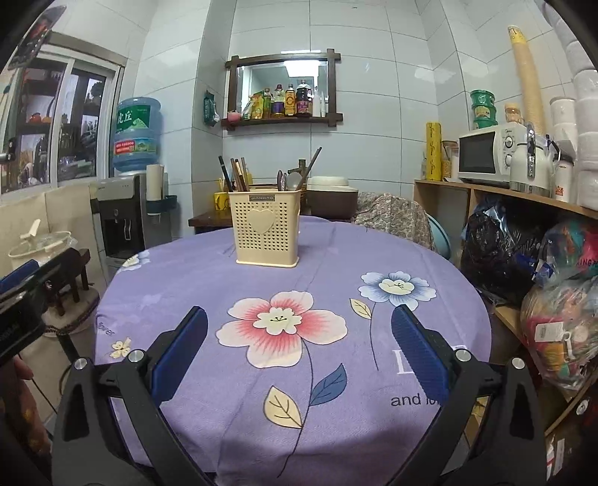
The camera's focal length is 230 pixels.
How far off is the point at x=267, y=381 from whoever took this picture in inches? 7.6 inches
Can you tell how far the point at x=424, y=109 is from the camera in inches? 47.7 inches
Which is more close to camera, the point at x=325, y=299 or the point at x=260, y=121? the point at x=325, y=299
